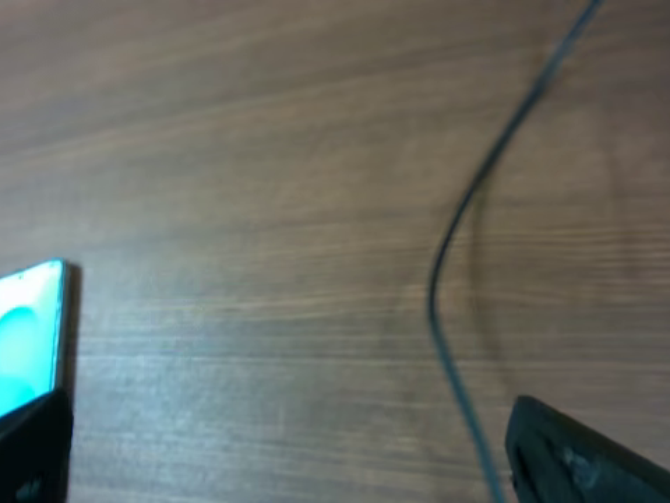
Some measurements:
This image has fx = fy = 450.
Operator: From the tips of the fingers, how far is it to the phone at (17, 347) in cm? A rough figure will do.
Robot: 23 cm
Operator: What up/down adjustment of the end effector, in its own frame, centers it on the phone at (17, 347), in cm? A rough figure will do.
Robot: 9 cm down
